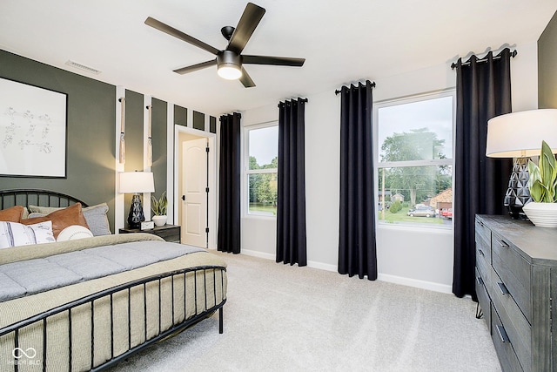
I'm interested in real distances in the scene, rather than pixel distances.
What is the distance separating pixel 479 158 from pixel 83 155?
174 inches

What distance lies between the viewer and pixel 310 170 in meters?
4.00

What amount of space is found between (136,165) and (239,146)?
1688mm

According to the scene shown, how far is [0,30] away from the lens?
2379mm

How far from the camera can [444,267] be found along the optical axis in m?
3.02

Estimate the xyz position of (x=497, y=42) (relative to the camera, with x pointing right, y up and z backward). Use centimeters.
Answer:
(207, 136, -257)

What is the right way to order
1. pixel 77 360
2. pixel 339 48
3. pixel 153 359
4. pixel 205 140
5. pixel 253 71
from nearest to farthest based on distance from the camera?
pixel 77 360 → pixel 153 359 → pixel 339 48 → pixel 253 71 → pixel 205 140

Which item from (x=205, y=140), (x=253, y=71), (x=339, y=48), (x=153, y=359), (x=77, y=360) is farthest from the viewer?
(x=205, y=140)

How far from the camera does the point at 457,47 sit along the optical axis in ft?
8.74

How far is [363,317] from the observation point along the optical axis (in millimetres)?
2396

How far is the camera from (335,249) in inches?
148

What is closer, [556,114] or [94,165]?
[556,114]

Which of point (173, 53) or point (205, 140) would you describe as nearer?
point (173, 53)

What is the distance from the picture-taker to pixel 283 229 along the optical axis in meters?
4.18

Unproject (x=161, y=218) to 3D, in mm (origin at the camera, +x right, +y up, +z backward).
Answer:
(-1633, -449, -3793)

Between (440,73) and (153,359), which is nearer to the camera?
(153,359)

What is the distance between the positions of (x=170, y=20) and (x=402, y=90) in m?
2.62

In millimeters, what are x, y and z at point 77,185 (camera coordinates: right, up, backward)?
(-2394, 10, -3244)

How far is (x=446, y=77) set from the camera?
3.02 meters

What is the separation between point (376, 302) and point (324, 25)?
2.62m

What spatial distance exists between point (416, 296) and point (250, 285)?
182 cm

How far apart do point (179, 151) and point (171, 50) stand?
10.4 feet

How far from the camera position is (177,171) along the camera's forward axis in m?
4.43
